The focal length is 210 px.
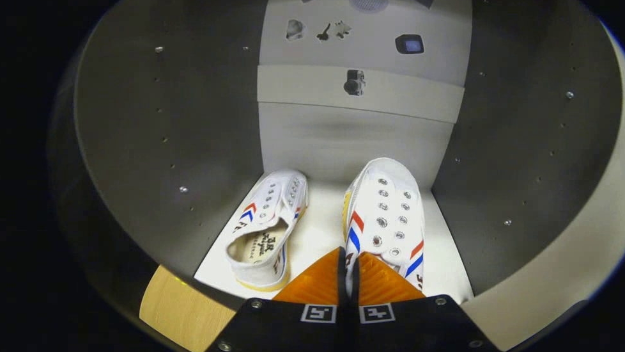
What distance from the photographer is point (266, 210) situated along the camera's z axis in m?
0.26

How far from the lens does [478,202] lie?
190mm

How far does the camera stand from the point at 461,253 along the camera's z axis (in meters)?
0.21

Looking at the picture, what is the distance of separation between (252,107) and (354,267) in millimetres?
299

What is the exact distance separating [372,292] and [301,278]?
41 mm

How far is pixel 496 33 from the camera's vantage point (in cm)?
11.7

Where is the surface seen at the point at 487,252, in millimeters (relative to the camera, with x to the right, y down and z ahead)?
(179, 101, 150)

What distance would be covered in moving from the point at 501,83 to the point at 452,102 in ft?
0.36

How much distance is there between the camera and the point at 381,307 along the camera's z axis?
6.7cm

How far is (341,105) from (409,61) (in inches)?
5.24

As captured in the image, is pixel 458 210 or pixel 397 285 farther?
pixel 458 210

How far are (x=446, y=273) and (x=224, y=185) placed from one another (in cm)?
32.0

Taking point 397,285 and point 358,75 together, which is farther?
point 358,75

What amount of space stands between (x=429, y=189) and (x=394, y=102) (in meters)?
0.20

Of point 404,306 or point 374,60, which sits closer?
point 404,306

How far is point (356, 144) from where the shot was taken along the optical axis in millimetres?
331

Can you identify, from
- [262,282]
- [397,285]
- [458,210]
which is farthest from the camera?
[458,210]

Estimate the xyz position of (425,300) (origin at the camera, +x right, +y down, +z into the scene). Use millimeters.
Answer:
(44, 63, 64)

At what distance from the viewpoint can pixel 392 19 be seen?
21.1cm

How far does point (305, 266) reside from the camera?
8.81 inches

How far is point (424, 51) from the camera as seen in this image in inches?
8.86

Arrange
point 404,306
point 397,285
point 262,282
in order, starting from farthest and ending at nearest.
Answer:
1. point 262,282
2. point 397,285
3. point 404,306

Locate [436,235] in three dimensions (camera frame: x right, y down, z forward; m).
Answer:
(0.174, 0.103, 0.253)
